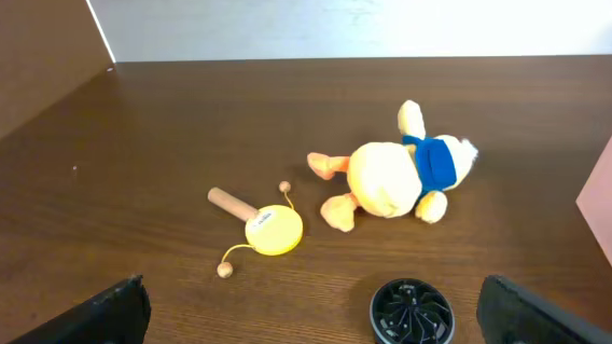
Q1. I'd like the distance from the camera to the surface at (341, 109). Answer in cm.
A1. 47

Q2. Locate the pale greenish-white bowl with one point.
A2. Not in this picture

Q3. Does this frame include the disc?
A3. Yes

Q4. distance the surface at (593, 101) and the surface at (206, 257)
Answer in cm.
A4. 49

